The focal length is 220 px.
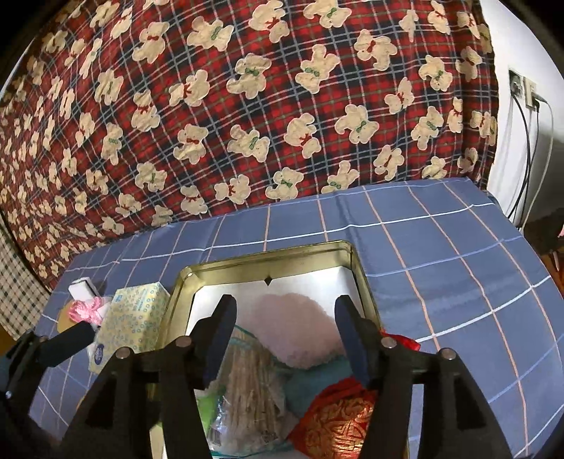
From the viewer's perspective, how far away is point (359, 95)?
0.896 ft

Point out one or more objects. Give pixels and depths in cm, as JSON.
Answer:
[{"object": "tissue pack", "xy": [130, 325], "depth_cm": 17.7}, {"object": "red plaid bear-print cloth", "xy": [246, 106], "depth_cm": 28.6}, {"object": "teal cloth", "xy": [317, 381], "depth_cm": 13.8}, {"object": "blue checked tablecloth", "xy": [459, 254], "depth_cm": 22.1}, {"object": "red-and-gold pouch", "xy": [337, 419], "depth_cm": 9.6}]

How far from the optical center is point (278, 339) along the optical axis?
0.631ft

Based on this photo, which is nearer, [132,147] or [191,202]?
[132,147]

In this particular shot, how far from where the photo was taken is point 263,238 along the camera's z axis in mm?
334

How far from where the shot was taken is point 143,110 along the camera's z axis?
25.3 centimetres

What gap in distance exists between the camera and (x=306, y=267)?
24.1 cm

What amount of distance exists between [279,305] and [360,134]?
0.986ft

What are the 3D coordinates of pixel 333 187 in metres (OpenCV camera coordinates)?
(0.093, -0.106, 0.395)

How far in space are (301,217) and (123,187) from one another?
0.366 metres

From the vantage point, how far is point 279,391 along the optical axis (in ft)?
0.446

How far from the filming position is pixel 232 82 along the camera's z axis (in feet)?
0.831

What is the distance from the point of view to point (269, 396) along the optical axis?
0.131 metres

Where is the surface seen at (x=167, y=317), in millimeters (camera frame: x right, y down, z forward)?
(-120, 76, 189)

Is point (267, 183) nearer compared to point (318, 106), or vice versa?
point (318, 106)

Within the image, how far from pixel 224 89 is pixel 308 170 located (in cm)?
20.3

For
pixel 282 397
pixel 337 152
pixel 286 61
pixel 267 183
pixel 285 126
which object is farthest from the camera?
pixel 267 183

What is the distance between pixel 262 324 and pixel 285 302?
0.034 m
